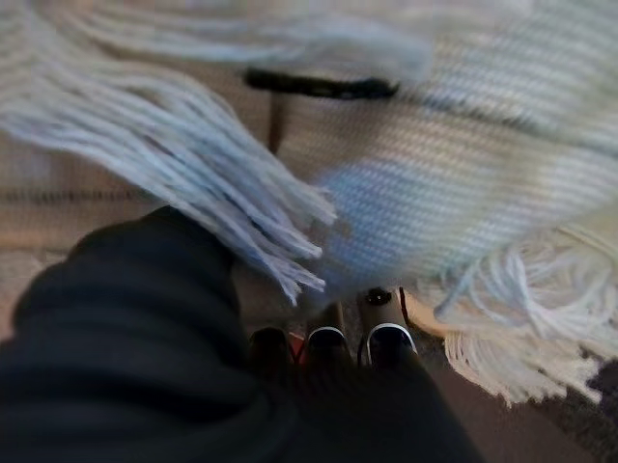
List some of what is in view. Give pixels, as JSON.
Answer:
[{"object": "woven cushion", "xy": [454, 174]}]

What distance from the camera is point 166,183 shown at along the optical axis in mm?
71
